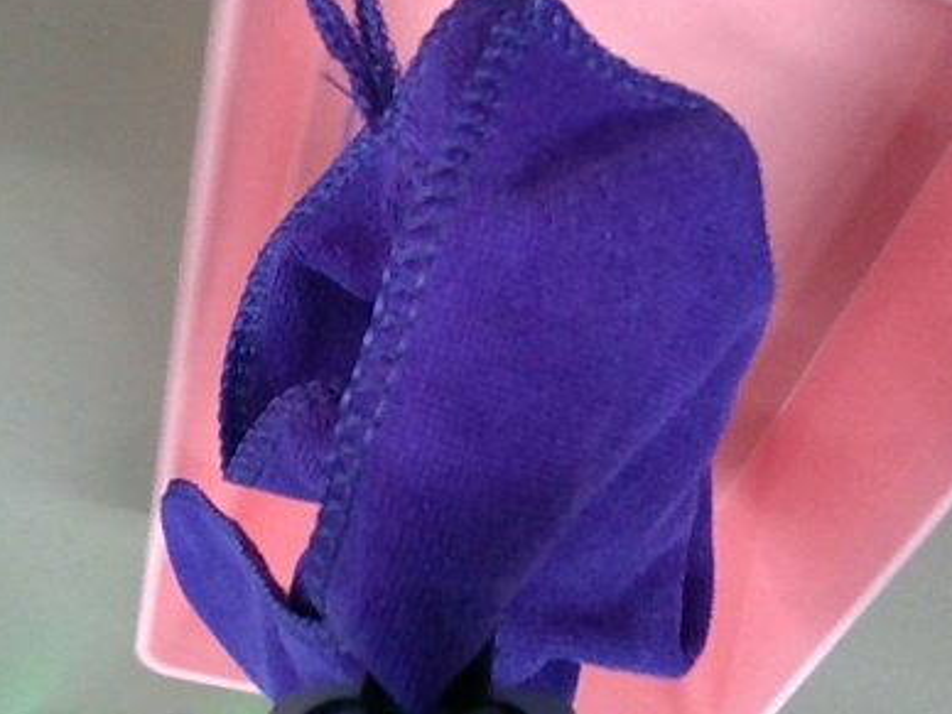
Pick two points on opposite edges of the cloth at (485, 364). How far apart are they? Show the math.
Real size ≈ 11.3 cm
Edge pixels: (400, 705), (573, 15)
Apparent size = √((573 - 400)² + (705 - 15)²) = 711 px
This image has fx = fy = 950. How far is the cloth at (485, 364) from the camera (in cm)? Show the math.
Distance from the camera = focal length · real size / apparent size = 950 · 11.3 / 711 = 15.1 cm
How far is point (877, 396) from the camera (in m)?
0.338
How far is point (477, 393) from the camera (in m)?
0.155
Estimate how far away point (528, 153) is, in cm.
16.1
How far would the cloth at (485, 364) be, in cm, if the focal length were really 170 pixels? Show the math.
Distance from the camera = focal length · real size / apparent size = 170 · 11.3 / 711 = 2.7 cm
